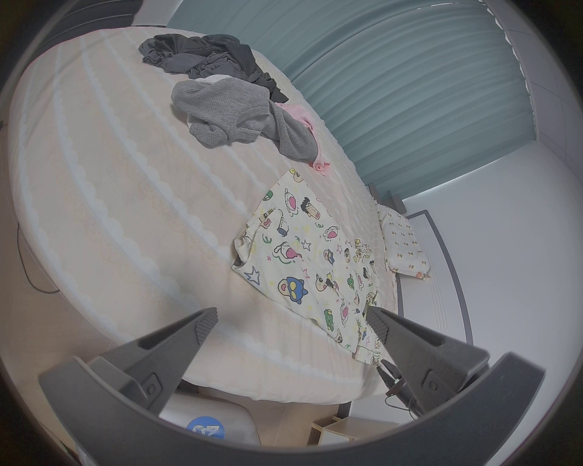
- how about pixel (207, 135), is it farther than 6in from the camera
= Yes
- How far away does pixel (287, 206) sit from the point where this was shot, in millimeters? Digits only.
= 333
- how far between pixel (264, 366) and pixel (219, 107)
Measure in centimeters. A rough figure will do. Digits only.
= 41
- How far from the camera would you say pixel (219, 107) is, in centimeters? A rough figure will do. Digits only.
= 21
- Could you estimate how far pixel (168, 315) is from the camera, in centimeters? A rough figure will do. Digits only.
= 13
